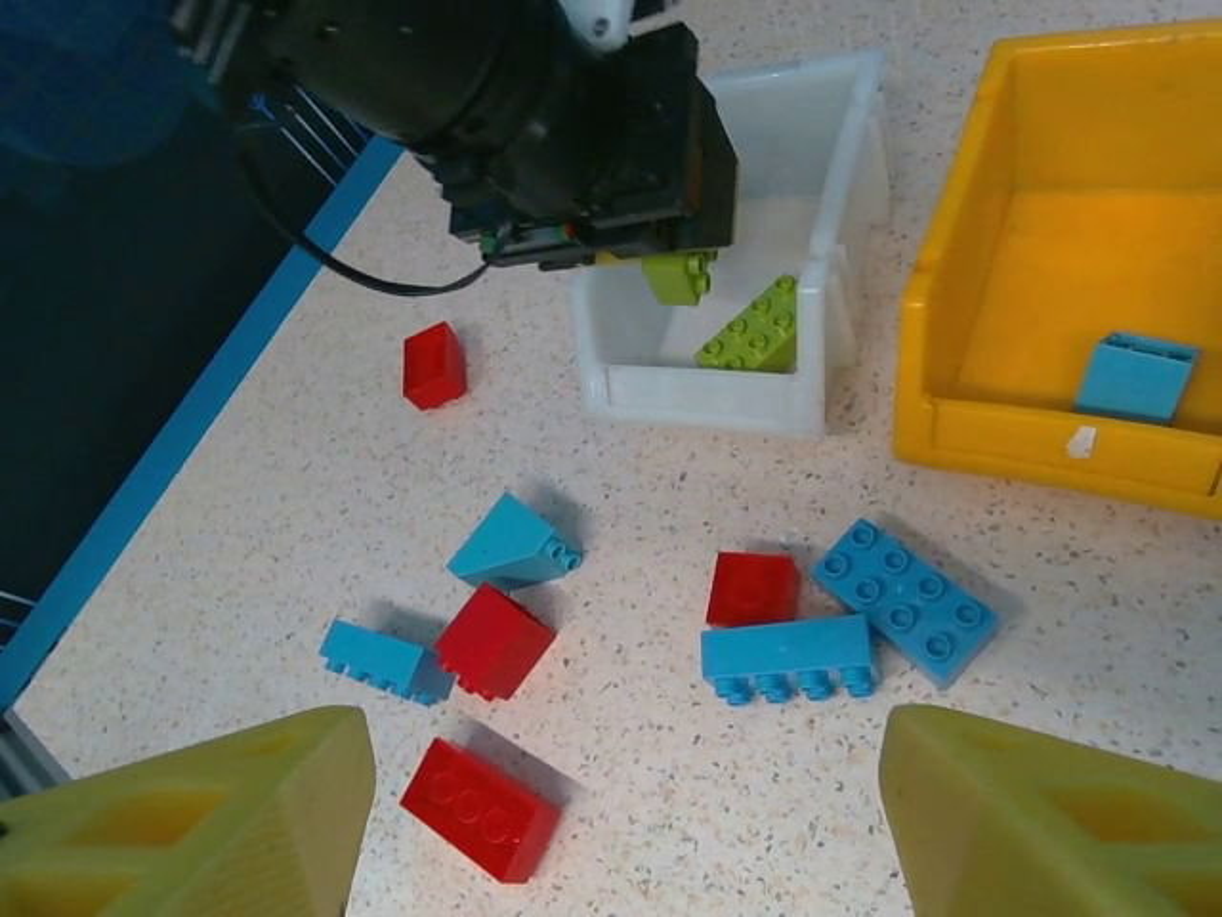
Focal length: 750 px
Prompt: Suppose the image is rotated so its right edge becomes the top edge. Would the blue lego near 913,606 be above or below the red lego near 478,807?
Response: above

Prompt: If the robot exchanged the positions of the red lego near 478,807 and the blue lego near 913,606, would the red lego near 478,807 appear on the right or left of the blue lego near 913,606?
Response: right

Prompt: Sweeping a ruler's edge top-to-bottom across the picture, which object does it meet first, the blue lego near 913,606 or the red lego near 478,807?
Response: the blue lego

